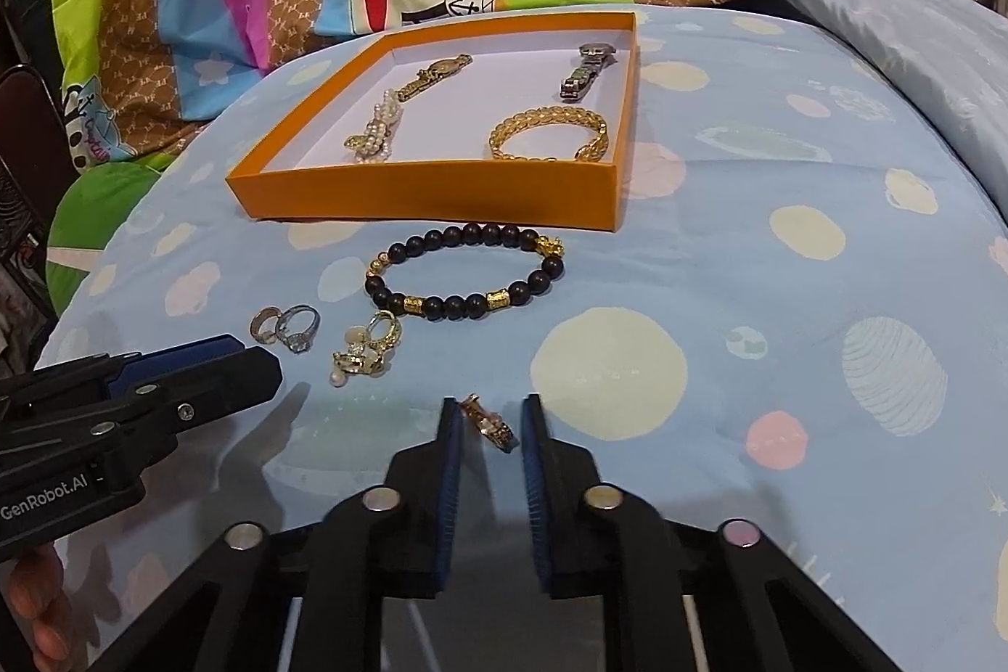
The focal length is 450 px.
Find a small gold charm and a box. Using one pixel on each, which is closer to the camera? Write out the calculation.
Small gold charm: at (488, 421), depth: about 13.1 cm
Box: at (440, 173), depth: about 17.0 cm
Depths: 13.1 < 17.0
Closer: small gold charm
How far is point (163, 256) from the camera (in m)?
0.25
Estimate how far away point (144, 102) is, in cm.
46.6
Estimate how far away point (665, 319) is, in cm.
14.1
